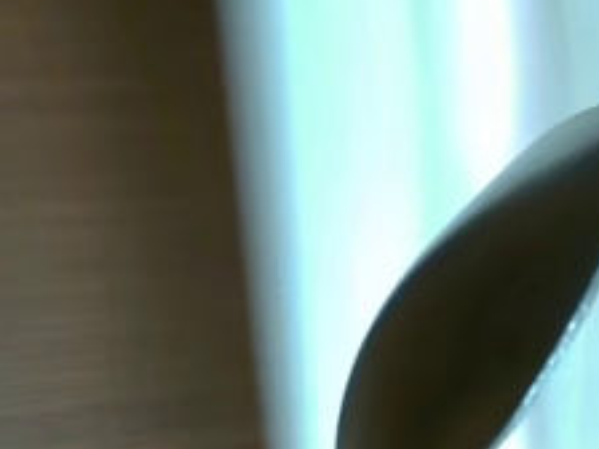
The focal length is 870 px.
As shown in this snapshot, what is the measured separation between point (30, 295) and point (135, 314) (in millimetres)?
25

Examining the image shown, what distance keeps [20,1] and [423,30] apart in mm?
90

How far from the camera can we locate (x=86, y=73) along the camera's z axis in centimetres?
19.9

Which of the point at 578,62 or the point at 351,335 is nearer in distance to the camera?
the point at 578,62

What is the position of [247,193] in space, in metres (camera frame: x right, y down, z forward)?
(-0.012, -0.007, 0.212)

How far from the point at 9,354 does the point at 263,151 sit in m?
0.080

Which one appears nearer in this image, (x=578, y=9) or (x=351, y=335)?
(x=578, y=9)

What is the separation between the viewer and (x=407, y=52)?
204 mm

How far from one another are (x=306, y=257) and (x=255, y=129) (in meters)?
0.035

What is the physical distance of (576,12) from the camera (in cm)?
19.8

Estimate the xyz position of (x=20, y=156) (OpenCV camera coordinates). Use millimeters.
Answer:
(-63, -16, 203)

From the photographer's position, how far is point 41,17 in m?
0.194

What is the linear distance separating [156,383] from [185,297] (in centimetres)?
2.5

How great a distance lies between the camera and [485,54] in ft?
0.676

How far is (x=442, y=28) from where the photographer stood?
7.99 inches

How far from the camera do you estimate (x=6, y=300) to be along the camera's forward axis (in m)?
0.214

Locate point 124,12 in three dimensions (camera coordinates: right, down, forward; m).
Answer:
(-0.038, -0.047, 0.196)

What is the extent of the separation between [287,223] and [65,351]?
64 mm

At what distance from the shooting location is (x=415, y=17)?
202 mm

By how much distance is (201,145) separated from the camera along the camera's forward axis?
207 millimetres
